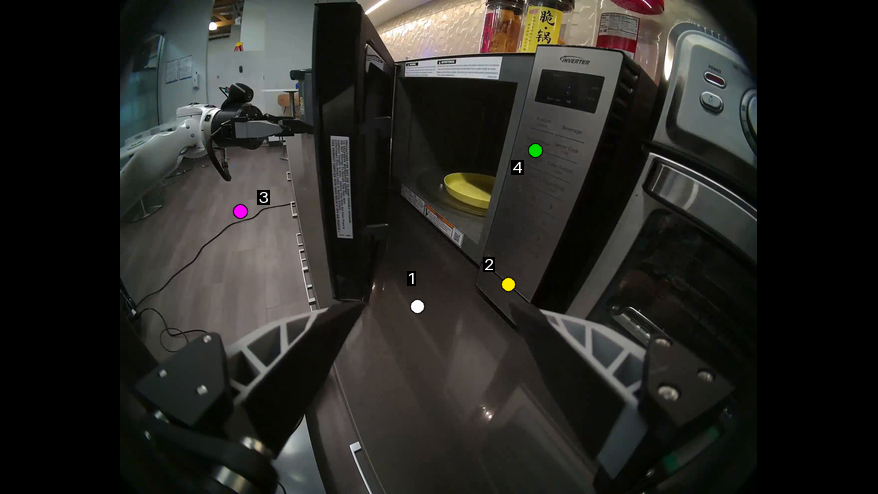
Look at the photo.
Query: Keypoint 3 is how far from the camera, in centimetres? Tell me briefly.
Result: I'd estimate 208.7 cm.
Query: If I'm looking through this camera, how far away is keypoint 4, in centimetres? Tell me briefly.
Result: Its depth is about 22.3 cm.
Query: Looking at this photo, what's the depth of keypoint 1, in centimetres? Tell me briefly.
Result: 31.7 cm or so.
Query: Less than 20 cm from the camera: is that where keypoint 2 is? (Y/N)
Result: N
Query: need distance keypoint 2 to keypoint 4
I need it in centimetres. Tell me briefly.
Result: ~15.3 cm
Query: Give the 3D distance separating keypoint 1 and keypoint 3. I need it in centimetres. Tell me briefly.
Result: My estimate is 257.7 cm.
